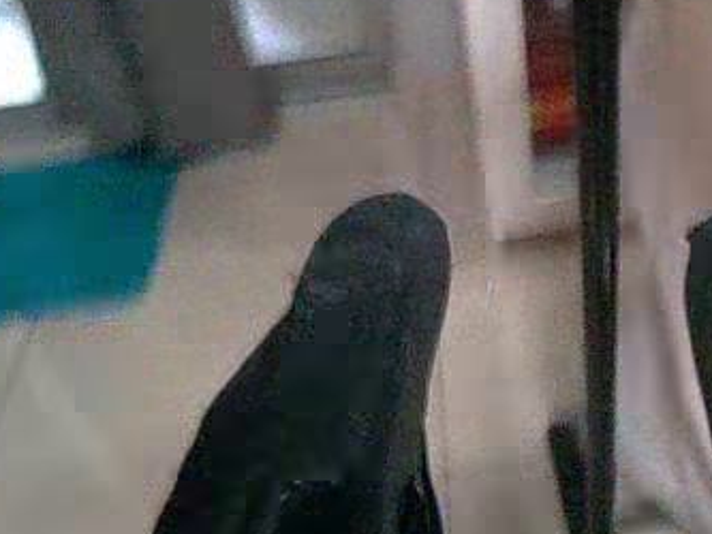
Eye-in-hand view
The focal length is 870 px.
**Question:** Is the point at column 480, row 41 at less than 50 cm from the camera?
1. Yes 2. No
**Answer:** 2. No

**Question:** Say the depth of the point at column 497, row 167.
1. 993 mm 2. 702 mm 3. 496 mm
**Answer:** 1. 993 mm

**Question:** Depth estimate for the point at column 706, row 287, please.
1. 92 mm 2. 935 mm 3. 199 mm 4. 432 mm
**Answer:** 1. 92 mm

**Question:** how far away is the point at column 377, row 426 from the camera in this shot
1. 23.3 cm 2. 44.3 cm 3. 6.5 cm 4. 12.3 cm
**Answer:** 3. 6.5 cm

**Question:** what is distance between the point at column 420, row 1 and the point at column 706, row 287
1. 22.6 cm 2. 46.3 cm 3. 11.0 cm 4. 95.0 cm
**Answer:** 4. 95.0 cm

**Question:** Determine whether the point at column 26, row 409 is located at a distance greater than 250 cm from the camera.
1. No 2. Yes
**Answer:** 1. No

